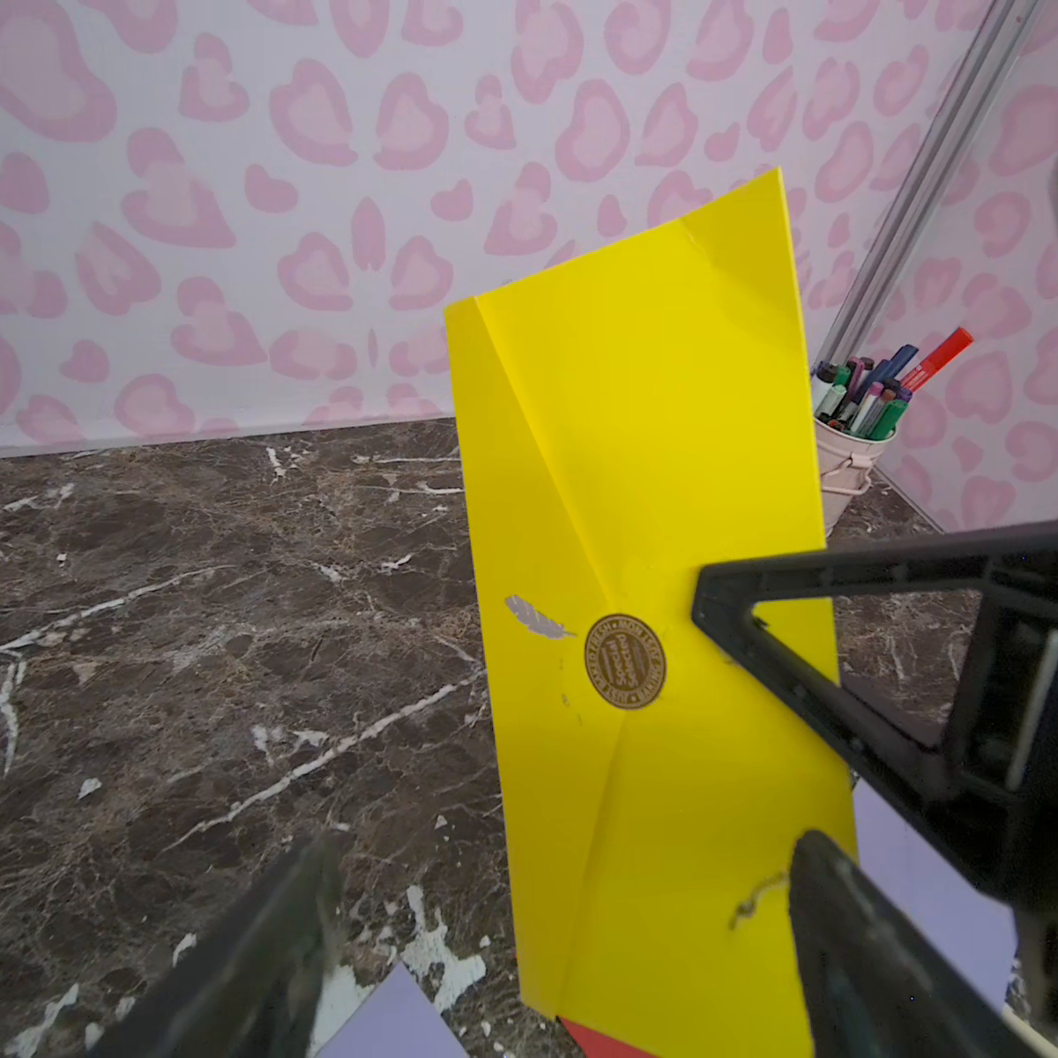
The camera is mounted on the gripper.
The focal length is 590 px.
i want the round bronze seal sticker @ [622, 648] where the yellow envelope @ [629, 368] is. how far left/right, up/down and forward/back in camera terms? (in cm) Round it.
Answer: 0 cm to the right / 7 cm up / 1 cm back
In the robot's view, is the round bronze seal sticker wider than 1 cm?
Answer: yes
